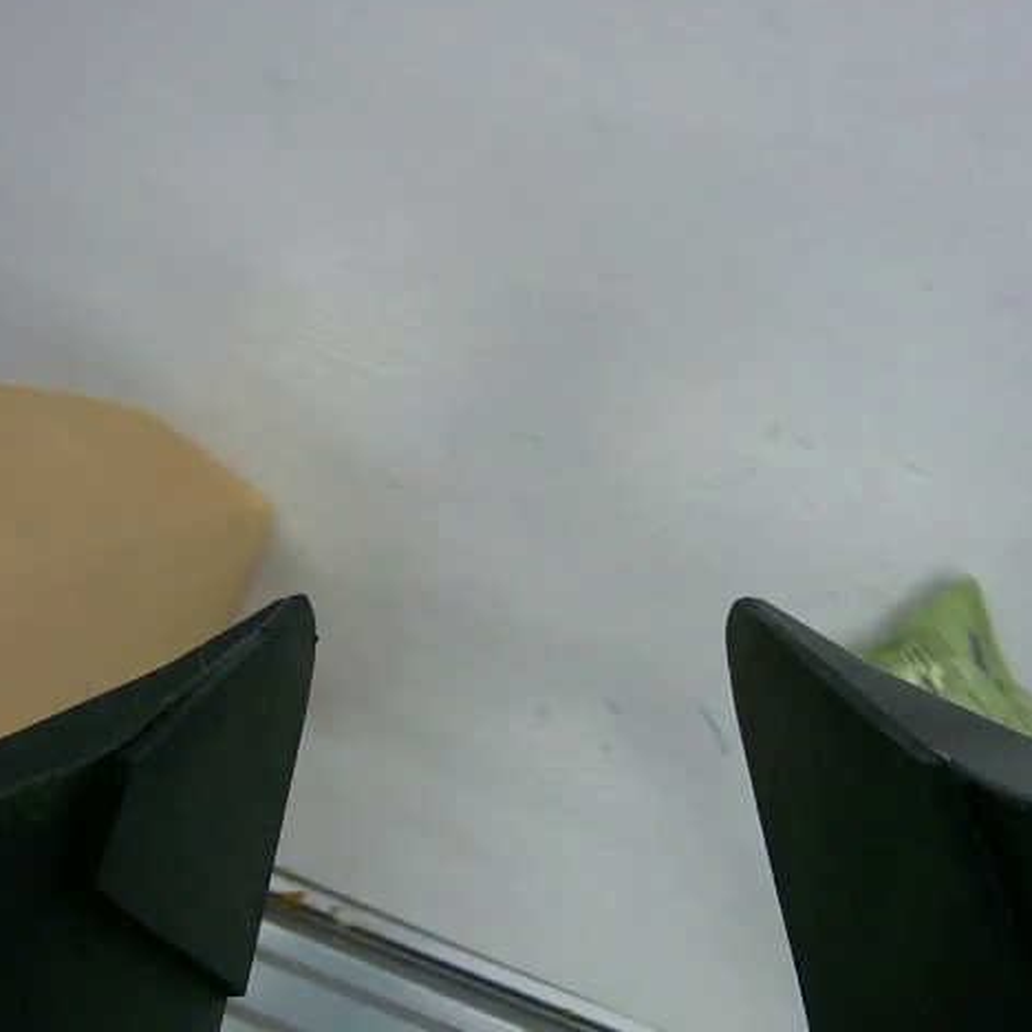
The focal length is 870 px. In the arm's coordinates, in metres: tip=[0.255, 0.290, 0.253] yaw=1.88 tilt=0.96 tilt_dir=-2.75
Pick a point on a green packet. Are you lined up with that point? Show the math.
Green packet: pixel (942, 651)
Spot straight below the gripper: (589, 597)
Gap right in the picture ≈ 0.151 m
Gap up in the picture ≈ -0.022 m
Picture right, in the arm's axes = (cos(yaw), sin(yaw)) = (cos(1.88), sin(1.88)) = (-0.304, 0.953)
Picture up, in the arm's axes = (-sin(yaw), cos(yaw)) = (-0.953, -0.304)
Move = gap right × picture right + gap up × picture up = 0.151 × (-0.304, 0.953) + (-0.022) × (-0.953, -0.304) = (-0.025, 0.151) m
Target = tip + move = (0.255, 0.290) + (-0.025, 0.151) = (0.230, 0.441) m
Distance to move = √((-0.025)² + 0.151²) = 0.153 m
Lined up (within 0.02 m)? 0.153 ≥ 0.02, so no
